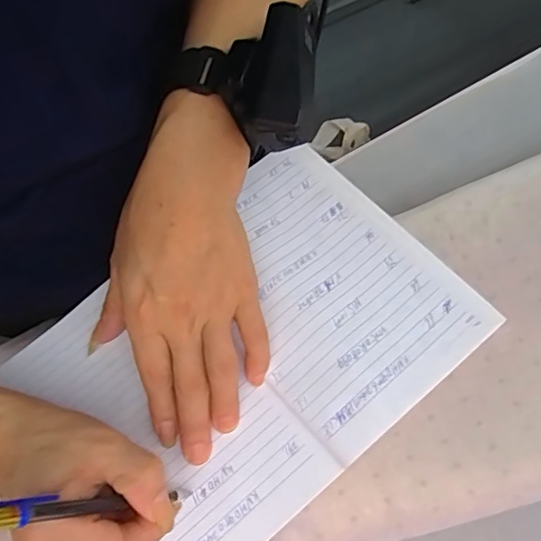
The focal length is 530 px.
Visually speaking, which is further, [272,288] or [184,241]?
[272,288]

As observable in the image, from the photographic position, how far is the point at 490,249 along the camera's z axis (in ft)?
1.228

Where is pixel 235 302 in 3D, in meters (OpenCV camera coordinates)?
(-0.021, 0.020, 0.325)

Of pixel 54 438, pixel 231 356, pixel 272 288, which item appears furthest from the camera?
pixel 272 288

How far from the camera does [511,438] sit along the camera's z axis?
0.333m

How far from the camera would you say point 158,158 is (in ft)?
1.003

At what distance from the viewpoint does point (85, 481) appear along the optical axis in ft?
0.900

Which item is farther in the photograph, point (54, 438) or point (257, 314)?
point (257, 314)

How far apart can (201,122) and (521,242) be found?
0.766ft

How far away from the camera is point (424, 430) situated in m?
0.337

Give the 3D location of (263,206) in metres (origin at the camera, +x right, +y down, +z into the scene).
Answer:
(-0.006, -0.047, 0.399)

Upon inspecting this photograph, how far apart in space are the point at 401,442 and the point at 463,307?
99 mm

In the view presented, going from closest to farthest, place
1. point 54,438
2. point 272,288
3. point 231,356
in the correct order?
point 54,438 → point 231,356 → point 272,288

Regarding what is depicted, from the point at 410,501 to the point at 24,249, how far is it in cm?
29.3

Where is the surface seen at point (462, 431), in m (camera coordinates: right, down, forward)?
(0.123, 0.104, 0.336)

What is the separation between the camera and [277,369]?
1.130 ft

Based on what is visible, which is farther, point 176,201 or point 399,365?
point 399,365

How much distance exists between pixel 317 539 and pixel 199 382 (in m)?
0.124

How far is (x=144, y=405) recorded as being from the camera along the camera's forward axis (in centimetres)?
34.9

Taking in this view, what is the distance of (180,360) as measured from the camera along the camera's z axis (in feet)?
1.048

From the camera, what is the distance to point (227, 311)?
1.057ft

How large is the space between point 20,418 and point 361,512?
21.2 centimetres

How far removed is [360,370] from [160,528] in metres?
0.152
